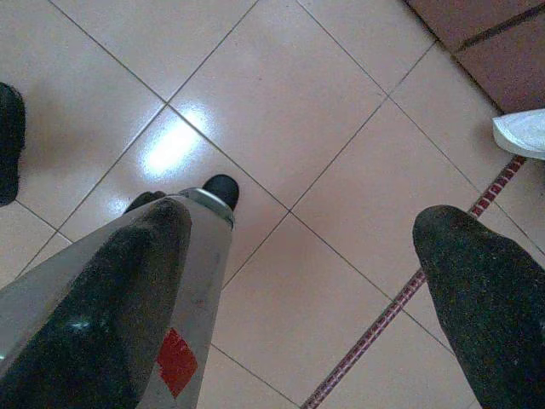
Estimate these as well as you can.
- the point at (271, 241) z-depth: 66.4 centimetres.
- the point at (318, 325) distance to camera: 69.8 centimetres.
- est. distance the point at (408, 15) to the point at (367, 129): 22.0 centimetres.
